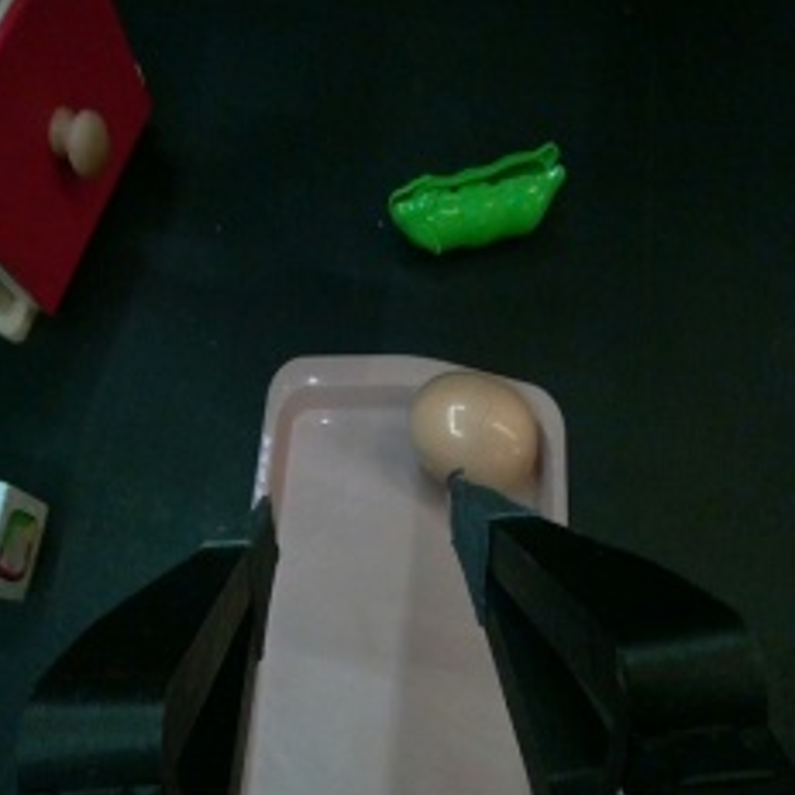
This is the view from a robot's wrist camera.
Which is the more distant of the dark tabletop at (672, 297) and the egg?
dark tabletop
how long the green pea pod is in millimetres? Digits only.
89
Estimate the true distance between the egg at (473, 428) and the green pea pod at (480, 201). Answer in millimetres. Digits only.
104
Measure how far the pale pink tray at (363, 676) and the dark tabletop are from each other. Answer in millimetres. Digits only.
230
